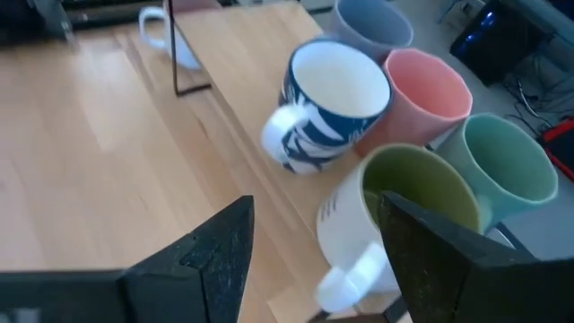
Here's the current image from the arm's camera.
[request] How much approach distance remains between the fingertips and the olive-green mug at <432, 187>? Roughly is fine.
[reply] 12 centimeters
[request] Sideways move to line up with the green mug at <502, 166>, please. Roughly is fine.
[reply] right by 19 centimeters
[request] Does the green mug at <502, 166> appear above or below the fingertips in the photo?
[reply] above
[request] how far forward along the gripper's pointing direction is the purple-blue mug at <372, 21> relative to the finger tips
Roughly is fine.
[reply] 25 centimeters
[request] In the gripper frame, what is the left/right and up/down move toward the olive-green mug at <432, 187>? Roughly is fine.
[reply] right by 11 centimeters, then down by 5 centimeters
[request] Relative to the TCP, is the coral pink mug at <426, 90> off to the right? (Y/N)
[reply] Y
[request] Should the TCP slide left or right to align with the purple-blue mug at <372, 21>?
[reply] right
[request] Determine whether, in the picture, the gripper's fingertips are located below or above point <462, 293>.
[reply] above
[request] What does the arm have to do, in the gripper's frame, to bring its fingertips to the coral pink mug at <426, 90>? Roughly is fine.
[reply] right by 13 centimeters, then up by 2 centimeters, then forward by 20 centimeters
